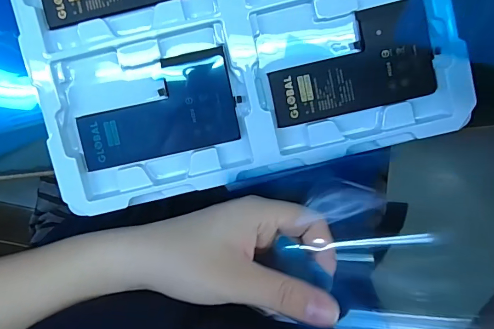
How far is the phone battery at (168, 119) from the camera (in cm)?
25.3
